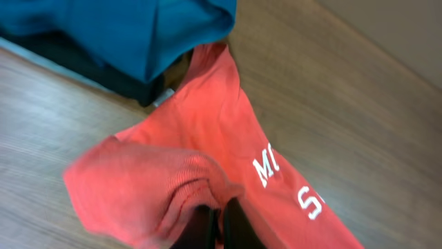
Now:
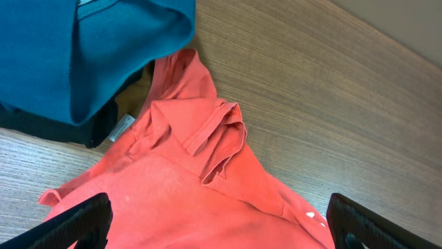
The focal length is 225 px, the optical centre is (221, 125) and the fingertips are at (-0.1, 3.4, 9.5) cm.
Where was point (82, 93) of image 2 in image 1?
[152, 59]
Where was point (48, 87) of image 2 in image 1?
[134, 48]
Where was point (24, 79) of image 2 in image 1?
[120, 41]
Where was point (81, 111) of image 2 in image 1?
[148, 73]
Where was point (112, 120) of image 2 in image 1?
[161, 88]
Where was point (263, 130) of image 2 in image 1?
[273, 115]
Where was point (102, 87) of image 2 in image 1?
[163, 58]
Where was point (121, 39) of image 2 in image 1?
[181, 25]
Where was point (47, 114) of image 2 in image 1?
[129, 69]
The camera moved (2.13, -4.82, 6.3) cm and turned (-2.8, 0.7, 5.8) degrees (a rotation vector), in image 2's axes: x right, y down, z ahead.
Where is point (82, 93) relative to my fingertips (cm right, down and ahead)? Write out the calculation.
In image 1: (152, 59)
Lens distortion: small
Without the rotation = (152, 59) rotated by (2.8, -0.7, -5.8) degrees = (141, 54)
Parallax in x = 141 - 82 = 59 px
Pixels from centre = 141 - 221 = -80 px
Depth = (focal length * move right - pixels from centre * move ahead) / parallax = (225 * 2.13 - (-80) * 6.3) / 59 = (479.25 - (-504)) / 59 = 983.25 / 59 = 16.7 cm
Right of the camera = (x - centre x) * depth / focal length = (82 - 221) * 16.7 / 225 = -10.3 cm
Down from the camera = (y - centre y) * depth / focal length = (93 - 125) * 16.7 / 225 = -2.4 cm
Offset = (right, down, depth) - fingertips = (-10.3, -2.4, 16.7) - (-0.1, 3.4, 9.5) = (-10.2, -5.8, 7.2) cm
Between the fingers? no
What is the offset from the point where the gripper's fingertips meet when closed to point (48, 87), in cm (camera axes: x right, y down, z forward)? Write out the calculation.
In image 1: (134, 48)
Lens distortion: small
Without the rotation = (134, 48) rotated by (2.8, -0.7, -5.8) degrees = (121, 45)
Parallax in x = 121 - 48 = 73 px
Pixels from centre = 121 - 221 = -100 px
Depth = (focal length * move right - pixels from centre * move ahead) / parallax = (225 * 2.13 - (-100) * 6.3) / 73 = (479.25 - (-630)) / 73 = 1109.25 / 73 = 15.2 cm
Right of the camera ≈ -11.9 cm
Down from the camera ≈ -2.6 cm
Offset = (right, down, depth) - fingertips = (-11.9, -2.6, 15.2) - (-0.1, 3.4, 9.5) = (-11.8, -6.0, 5.7) cm
Between the fingers? no
